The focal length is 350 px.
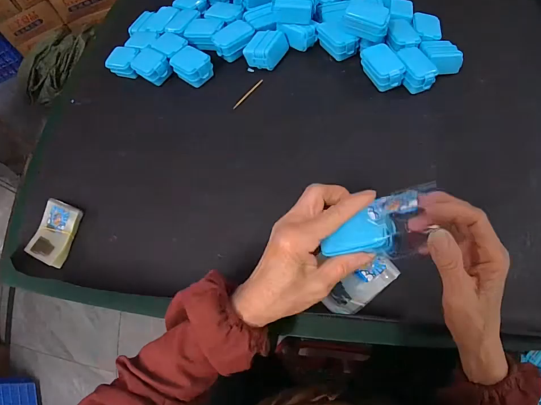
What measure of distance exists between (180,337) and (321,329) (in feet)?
0.507

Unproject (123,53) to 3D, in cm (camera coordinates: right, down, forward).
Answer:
(-24.6, -25.4, 50.4)

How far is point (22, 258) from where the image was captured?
414mm

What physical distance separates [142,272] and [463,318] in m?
0.344

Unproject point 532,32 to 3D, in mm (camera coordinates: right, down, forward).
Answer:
(479, -364, 475)

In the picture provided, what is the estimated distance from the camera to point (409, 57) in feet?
1.389

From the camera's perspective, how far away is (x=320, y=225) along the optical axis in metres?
0.261

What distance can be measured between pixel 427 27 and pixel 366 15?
0.304 feet

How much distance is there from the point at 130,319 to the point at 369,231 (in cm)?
113.5

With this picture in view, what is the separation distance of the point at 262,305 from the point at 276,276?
27mm

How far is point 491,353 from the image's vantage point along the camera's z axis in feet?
0.732

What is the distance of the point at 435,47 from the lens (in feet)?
1.401

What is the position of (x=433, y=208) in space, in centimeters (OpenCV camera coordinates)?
(12.2, 0.1, 24.4)

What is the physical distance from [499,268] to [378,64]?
0.313 m

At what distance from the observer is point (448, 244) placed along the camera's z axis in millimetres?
222

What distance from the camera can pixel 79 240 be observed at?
42.6 centimetres

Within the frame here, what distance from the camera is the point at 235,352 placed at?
0.260 m

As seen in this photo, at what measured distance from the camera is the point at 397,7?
0.465 m
